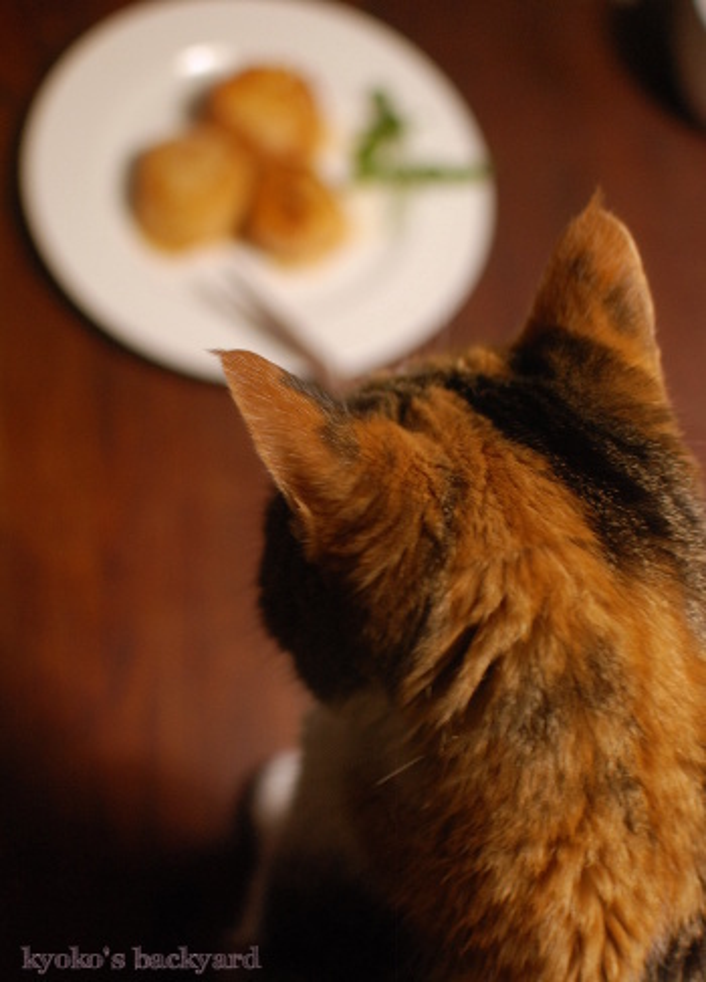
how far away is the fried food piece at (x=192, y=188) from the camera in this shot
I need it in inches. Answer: The range from the camera to the fried food piece at (x=192, y=188) is 23.9 inches.
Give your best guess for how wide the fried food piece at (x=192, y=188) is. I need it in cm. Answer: In reality, the fried food piece at (x=192, y=188) is 5.5 centimetres wide.
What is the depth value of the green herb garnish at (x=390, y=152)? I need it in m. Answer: The green herb garnish at (x=390, y=152) lies at roughly 0.668 metres from the camera.
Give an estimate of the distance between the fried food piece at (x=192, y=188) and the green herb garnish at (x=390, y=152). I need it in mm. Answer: distance from the fried food piece at (x=192, y=188) to the green herb garnish at (x=390, y=152) is roughly 109 millimetres
